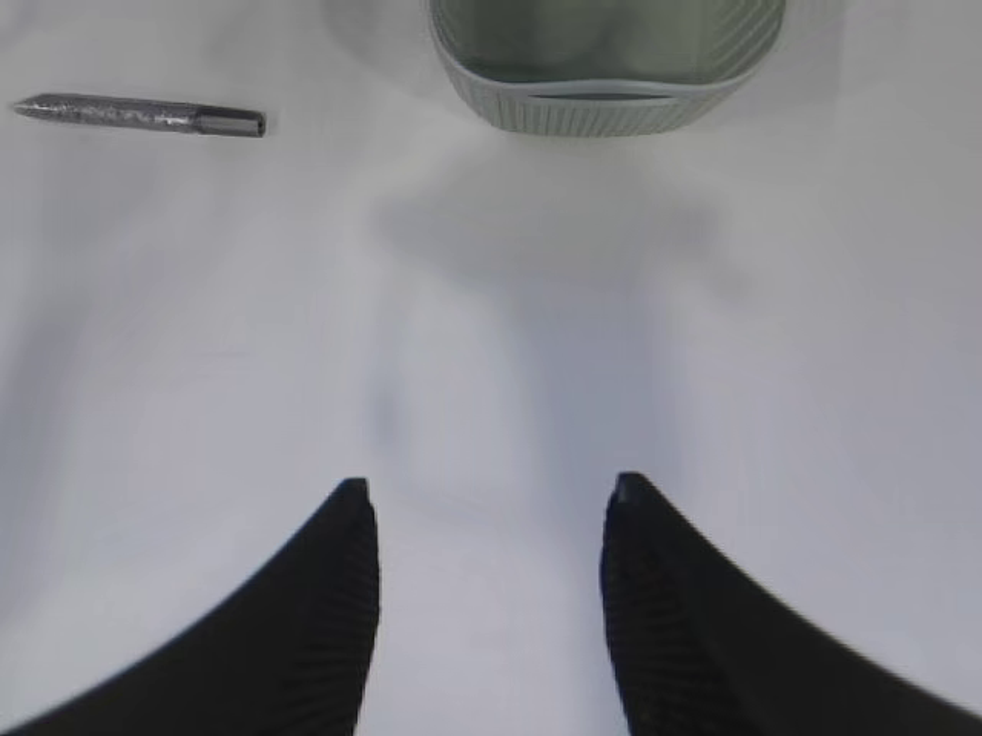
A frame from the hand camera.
the silver glue pen near (138, 114) left-right relation to gripper - left
gripper line to the silver glue pen near (138, 114), vertical (wrist cam) - 0.016 m up
TCP to the silver glue pen near (138, 114) along tool axis - 0.313 m
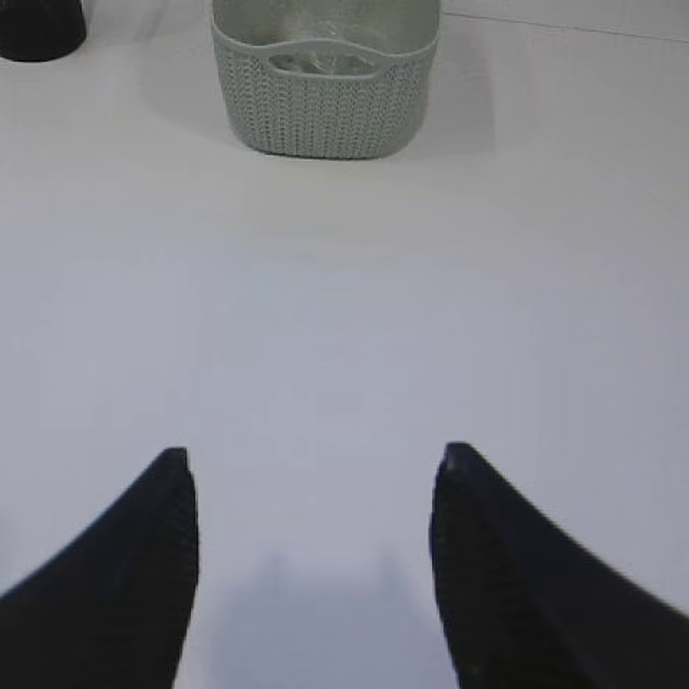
the basket near (323, 86) left-right relation to gripper - right
gripper line to the basket near (323, 86), vertical (wrist cam) - 0.021 m up
TCP to the basket near (323, 86) along tool axis - 0.366 m
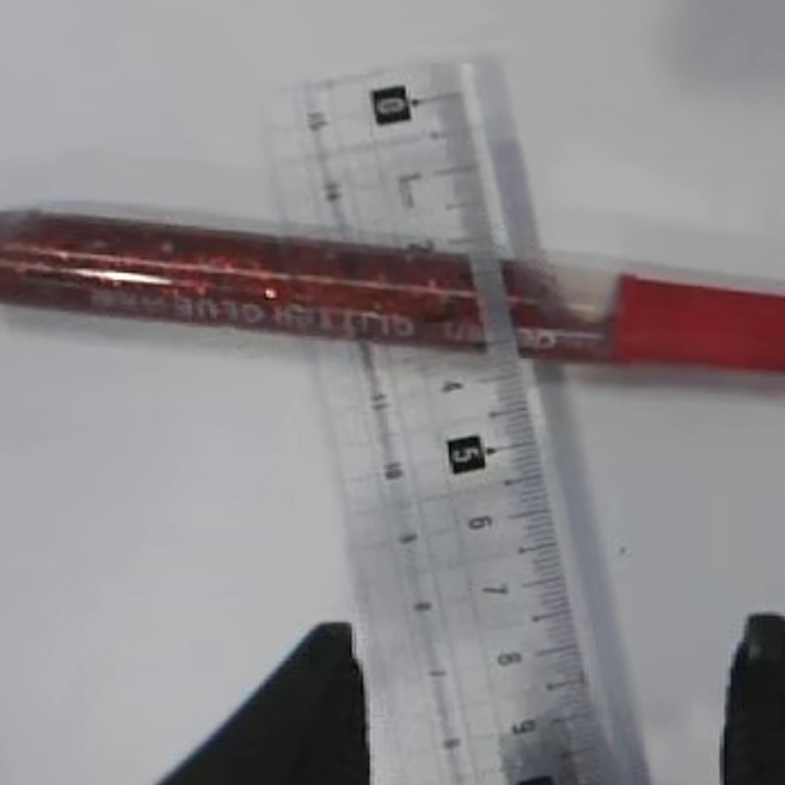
the red glitter glue near (371, 303) left-right relation to gripper - left
gripper line to the red glitter glue near (371, 303), vertical (wrist cam) - 0.022 m up
TCP to the red glitter glue near (371, 303) along tool axis - 0.053 m
